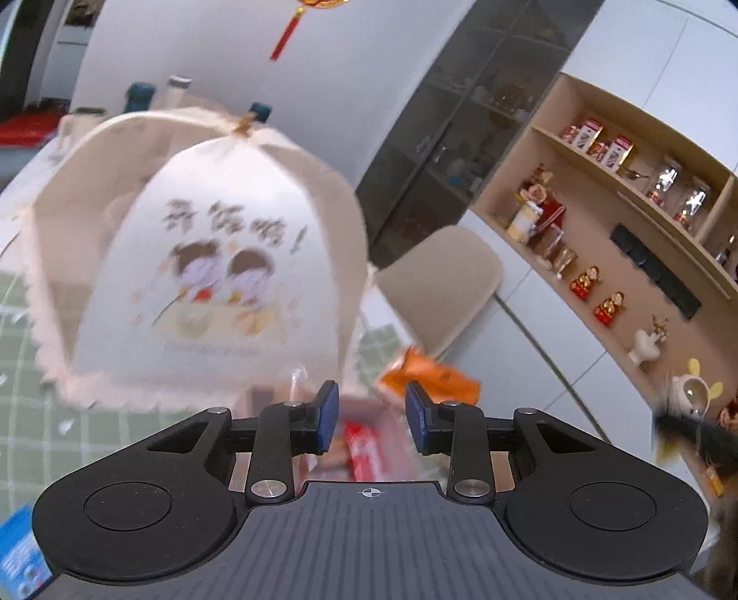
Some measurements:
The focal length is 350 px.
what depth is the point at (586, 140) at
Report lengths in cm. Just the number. 117.0
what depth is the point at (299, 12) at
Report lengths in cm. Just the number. 122.4
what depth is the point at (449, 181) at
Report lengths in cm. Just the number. 158.8
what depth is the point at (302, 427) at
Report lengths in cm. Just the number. 9.5
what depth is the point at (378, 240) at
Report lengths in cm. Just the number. 198.5
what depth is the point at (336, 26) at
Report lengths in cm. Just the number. 136.2
